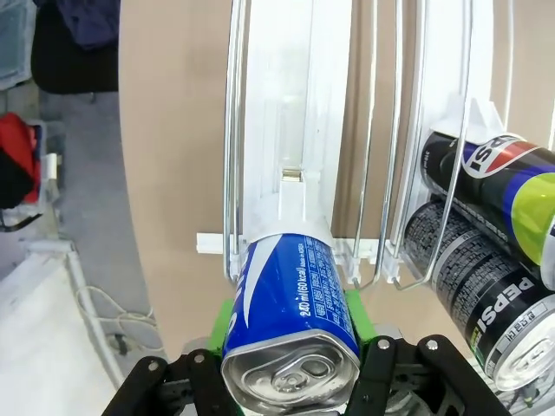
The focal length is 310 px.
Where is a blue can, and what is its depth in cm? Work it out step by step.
Location: (286, 286)
Edge pixels: (229, 323), (351, 323)
Size in pixels = 351 - 229 = 122 px
Physical size ≈ 4.5 cm
Depth = focal length × physical size / size in pixels = 310 × 4.5 / 122 = 11.4 cm
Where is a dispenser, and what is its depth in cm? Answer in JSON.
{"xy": [305, 121], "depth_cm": 20.0}
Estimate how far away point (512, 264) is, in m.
0.13
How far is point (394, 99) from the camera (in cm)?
19.7
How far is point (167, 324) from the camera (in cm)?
27.4
